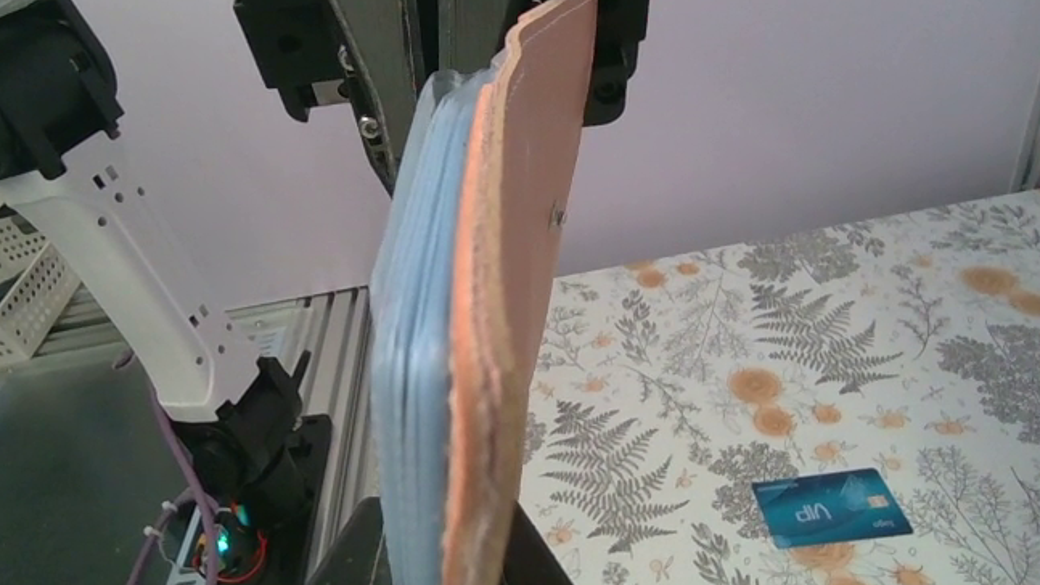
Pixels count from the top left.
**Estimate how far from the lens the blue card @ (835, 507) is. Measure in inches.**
18.5

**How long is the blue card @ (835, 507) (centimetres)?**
8.7

